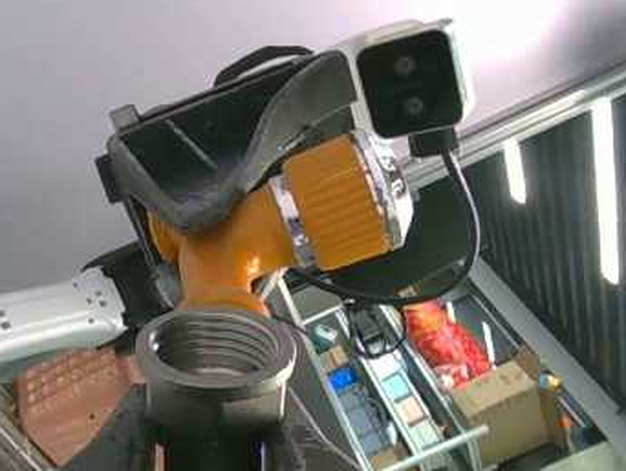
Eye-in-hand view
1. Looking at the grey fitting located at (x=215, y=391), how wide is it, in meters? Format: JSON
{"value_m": 0.023}
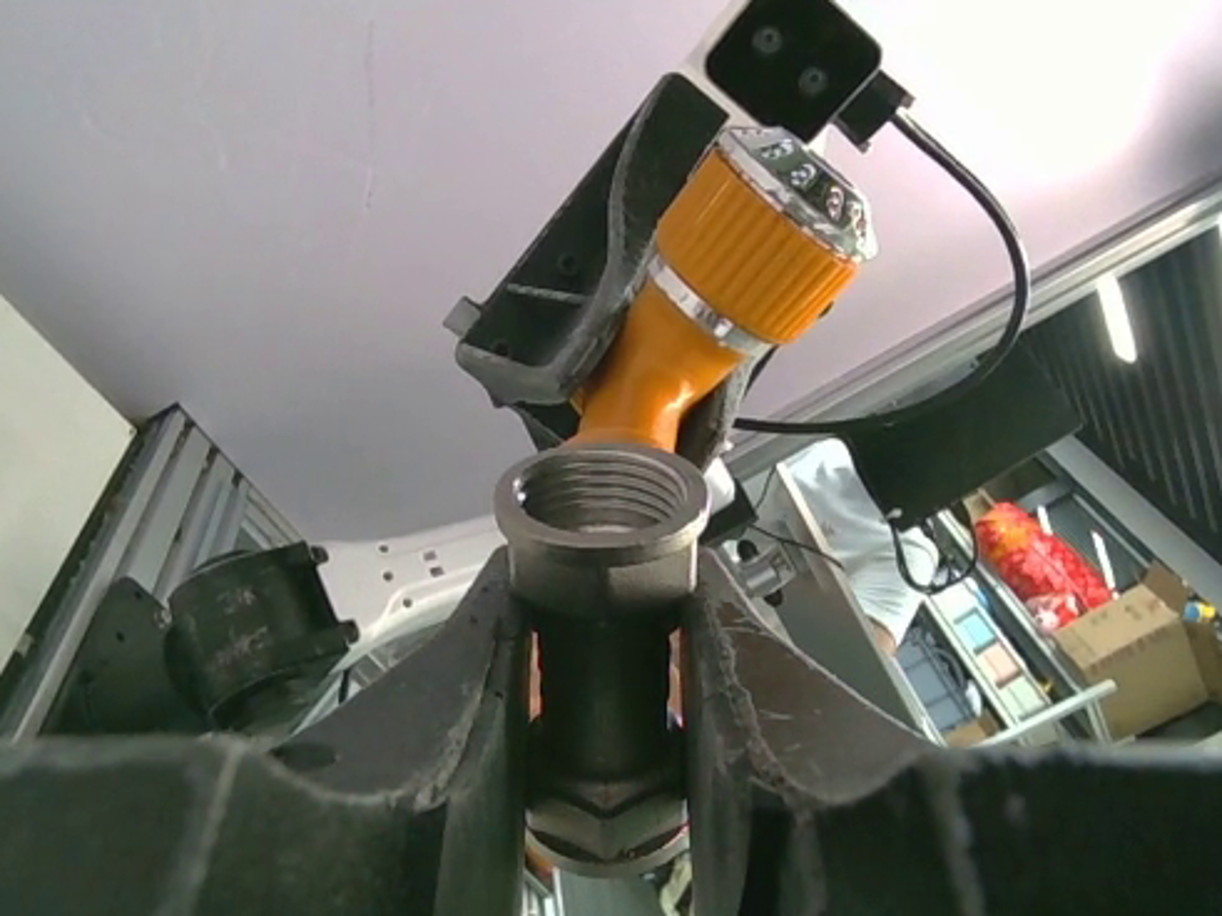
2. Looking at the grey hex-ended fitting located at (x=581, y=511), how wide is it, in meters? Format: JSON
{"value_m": 0.024}
